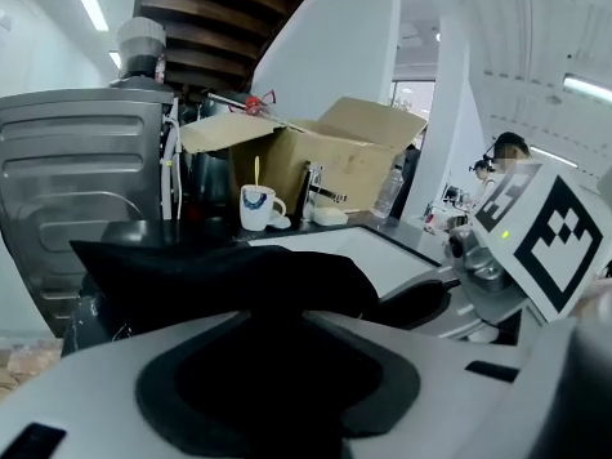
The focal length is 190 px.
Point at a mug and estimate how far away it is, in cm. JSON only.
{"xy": [257, 200], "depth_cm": 41.3}
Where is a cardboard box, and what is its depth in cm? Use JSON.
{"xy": [345, 150], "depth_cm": 59.4}
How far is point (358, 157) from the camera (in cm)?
64.2
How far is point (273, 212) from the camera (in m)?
0.479
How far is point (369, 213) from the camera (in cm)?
80.4
